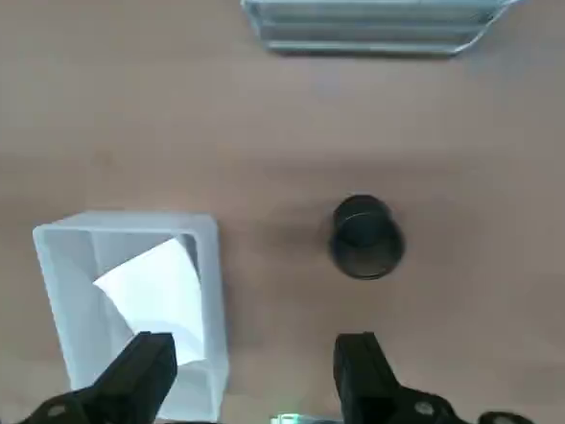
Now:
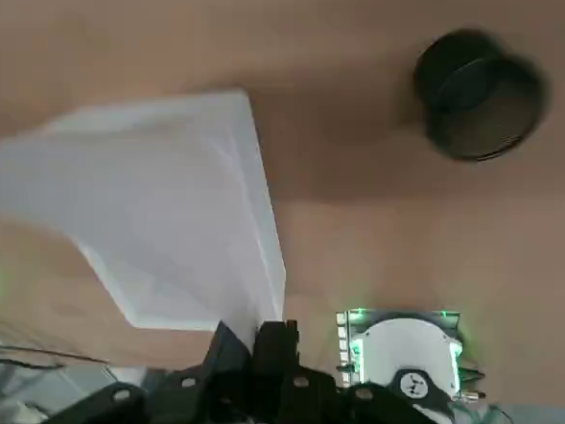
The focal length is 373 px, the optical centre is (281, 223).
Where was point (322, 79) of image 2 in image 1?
[270, 213]
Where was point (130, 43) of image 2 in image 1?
[139, 172]
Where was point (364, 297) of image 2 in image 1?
[295, 404]
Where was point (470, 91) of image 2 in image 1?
[369, 234]
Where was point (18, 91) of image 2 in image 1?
[44, 193]
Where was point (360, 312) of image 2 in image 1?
[294, 418]
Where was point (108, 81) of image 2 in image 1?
[116, 194]
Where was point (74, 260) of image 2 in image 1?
[37, 340]
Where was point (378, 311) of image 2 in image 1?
[308, 417]
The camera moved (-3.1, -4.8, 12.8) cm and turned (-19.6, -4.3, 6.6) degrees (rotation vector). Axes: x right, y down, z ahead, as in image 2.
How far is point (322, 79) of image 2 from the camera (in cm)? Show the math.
In image 1: (270, 213)
Lens distortion: small
With the camera's turn undone = (270, 213) rotated by (19.6, 4.3, -6.6) degrees = (290, 79)
Shift in x = 290 - 322 = -32 px
Pixels from centre = 290 - 281 = 9 px
Depth = (focal length * move right - pixels from centre * move ahead) / shift = (373 * (-3.1) - 9 * 12.8) / (-32) = (-1156.3 - 115.2) / (-32) = -1271.5 / (-32) = 39.7 cm
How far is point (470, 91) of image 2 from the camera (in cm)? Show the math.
In image 1: (369, 234)
Lens distortion: small
With the camera's turn undone = (369, 234) rotated by (19.6, 4.3, -6.6) degrees = (398, 88)
Shift in x = 398 - 470 = -72 px
Pixels from centre = 398 - 281 = 117 px
Depth = (focal length * move right - pixels from centre * move ahead) / shift = (373 * (-3.1) - 117 * 12.8) / (-72) = (-1156.3 - 1497.6) / (-72) = -2653.9 / (-72) = 36.9 cm
